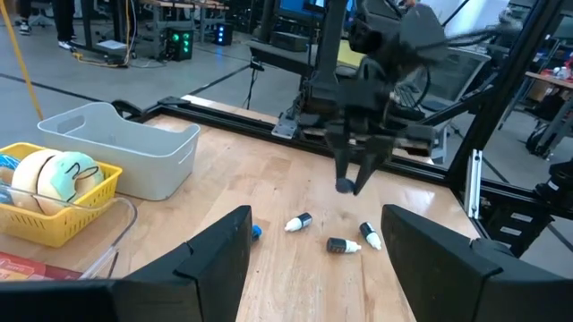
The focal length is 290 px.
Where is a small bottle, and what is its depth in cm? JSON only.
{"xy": [301, 220], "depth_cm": 44.5}
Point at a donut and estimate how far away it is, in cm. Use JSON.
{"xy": [70, 174], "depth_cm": 32.9}
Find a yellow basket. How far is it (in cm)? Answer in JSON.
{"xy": [48, 231], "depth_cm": 31.2}
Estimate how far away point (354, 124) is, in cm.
36.4
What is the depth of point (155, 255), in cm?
35.0
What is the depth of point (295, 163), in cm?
63.0
